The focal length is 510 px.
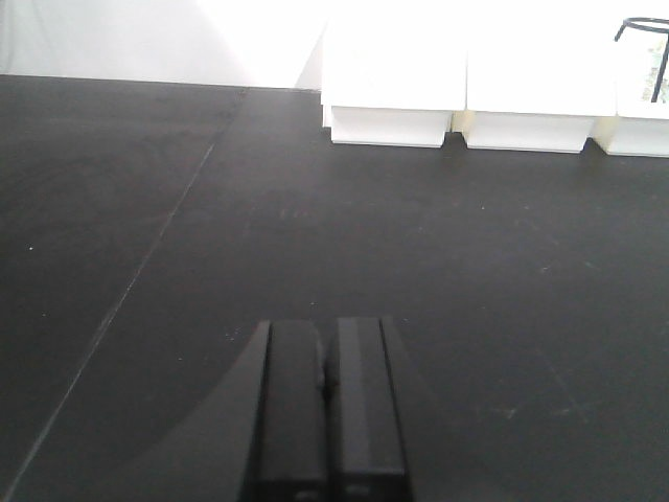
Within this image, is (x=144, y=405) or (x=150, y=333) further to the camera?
(x=150, y=333)

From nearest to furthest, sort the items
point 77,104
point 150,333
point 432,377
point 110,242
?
point 432,377 → point 150,333 → point 110,242 → point 77,104

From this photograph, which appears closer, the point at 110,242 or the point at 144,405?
the point at 144,405

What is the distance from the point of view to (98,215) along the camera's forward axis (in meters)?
0.449

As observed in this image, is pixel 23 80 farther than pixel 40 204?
Yes

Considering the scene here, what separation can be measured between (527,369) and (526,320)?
46 millimetres

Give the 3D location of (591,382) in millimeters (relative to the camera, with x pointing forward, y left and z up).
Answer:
(310, -158, -92)

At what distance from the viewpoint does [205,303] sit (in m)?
0.355

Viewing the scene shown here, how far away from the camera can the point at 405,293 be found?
1.223ft

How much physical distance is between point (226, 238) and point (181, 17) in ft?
1.508

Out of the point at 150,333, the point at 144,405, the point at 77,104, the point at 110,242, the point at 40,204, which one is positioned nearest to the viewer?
the point at 144,405

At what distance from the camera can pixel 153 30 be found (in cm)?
75.2

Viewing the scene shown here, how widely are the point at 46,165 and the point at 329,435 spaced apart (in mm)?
541

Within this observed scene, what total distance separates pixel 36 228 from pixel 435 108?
1.308ft

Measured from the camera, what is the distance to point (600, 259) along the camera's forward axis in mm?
419

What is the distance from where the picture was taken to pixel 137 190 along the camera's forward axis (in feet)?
1.606

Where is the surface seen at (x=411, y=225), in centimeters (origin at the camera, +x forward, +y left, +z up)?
(45.1, -7.5, 0.2)

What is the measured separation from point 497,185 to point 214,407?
1.584ft

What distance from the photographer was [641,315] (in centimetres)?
36.4

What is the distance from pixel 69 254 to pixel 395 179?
0.306 meters

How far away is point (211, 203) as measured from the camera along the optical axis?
1.552 ft

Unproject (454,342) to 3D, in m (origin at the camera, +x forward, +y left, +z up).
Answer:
(0.333, -0.082, -0.074)

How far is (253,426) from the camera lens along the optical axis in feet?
0.254
